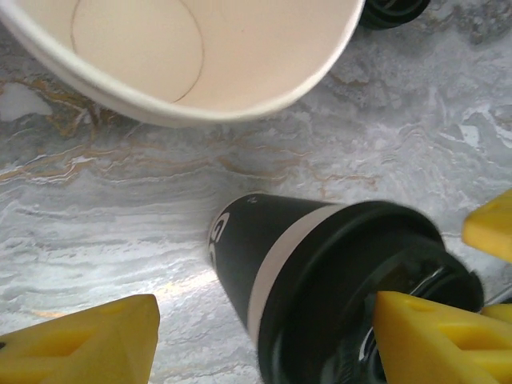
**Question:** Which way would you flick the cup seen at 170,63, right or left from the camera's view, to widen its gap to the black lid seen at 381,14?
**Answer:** left

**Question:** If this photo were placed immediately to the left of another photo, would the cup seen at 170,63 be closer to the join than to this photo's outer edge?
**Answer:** no

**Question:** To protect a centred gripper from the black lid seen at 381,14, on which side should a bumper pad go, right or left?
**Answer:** right

